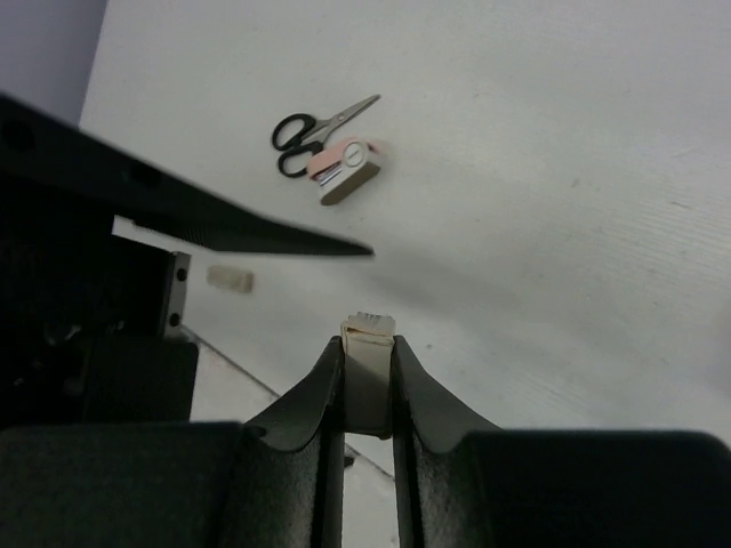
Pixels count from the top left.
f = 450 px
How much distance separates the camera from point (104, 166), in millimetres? 136 millimetres
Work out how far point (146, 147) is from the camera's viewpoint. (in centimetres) 53.7 centimetres
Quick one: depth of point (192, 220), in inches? 6.1 inches
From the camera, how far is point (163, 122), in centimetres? 52.3 centimetres
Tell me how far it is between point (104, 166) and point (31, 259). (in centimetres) 3.5 centimetres
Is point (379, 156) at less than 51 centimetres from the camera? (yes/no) Yes
